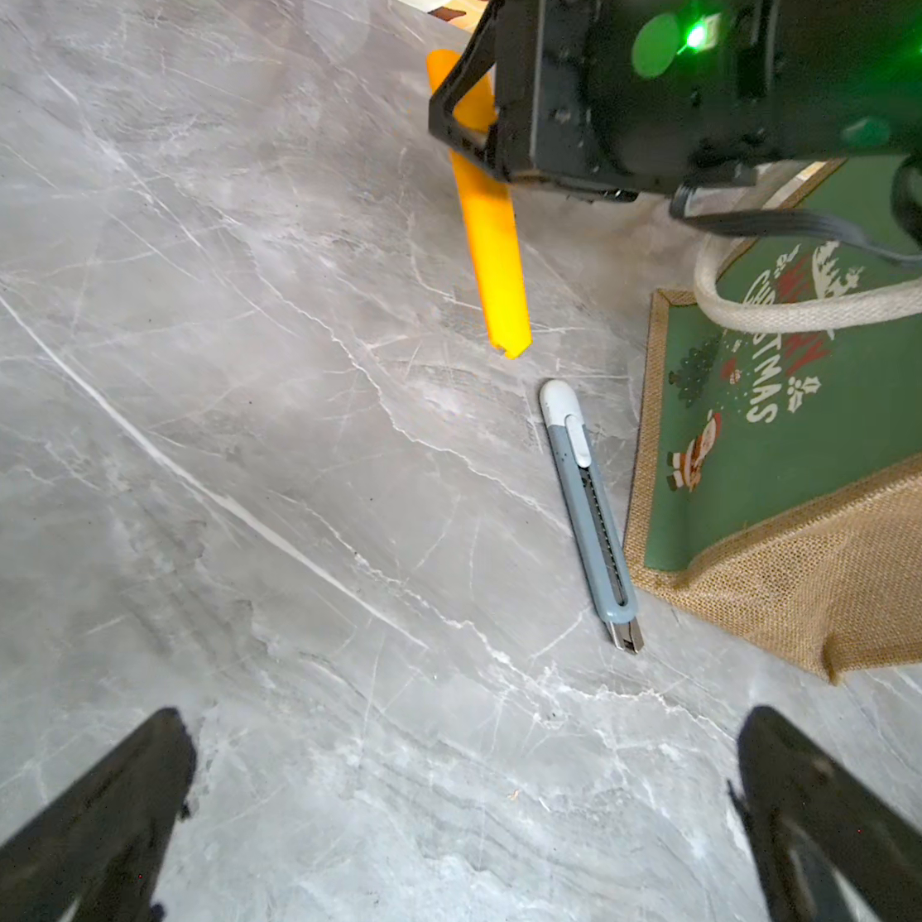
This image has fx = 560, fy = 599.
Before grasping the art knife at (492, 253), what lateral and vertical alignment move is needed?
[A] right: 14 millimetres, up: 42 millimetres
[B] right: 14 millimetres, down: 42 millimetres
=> A
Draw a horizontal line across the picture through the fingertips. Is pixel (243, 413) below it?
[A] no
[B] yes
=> A
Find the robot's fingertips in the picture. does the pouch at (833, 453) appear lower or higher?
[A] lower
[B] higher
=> B
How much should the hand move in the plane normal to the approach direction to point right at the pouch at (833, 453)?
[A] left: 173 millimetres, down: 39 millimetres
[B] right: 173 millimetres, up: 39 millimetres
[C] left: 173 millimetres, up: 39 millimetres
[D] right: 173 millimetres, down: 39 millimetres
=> D
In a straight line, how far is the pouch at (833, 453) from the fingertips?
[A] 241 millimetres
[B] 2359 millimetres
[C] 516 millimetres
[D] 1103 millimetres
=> A
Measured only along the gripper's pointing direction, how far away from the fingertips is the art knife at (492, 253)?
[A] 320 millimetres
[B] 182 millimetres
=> B
